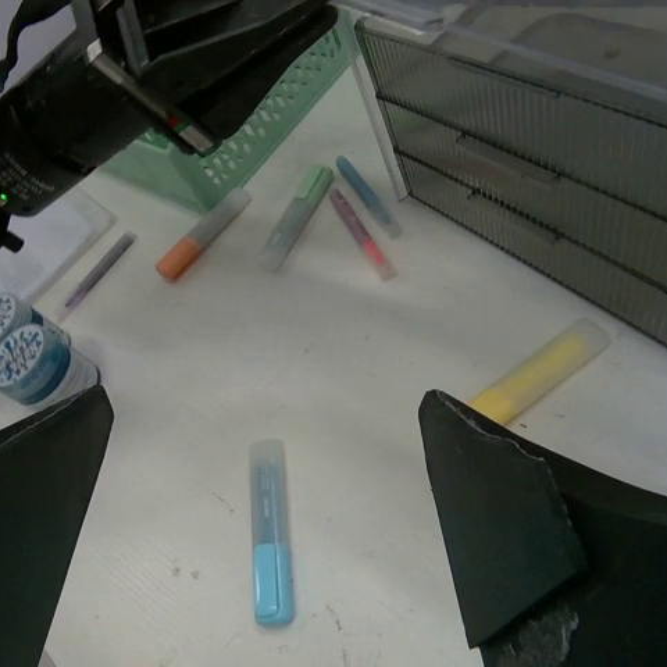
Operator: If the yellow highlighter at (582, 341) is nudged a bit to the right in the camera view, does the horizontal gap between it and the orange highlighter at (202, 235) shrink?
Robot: No.
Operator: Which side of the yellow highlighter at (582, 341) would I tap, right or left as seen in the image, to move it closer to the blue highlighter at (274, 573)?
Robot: Right.
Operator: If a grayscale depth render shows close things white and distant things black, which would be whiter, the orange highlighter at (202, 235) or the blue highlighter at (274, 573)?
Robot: The blue highlighter.
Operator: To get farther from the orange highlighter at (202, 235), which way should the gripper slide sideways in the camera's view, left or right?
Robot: Right.
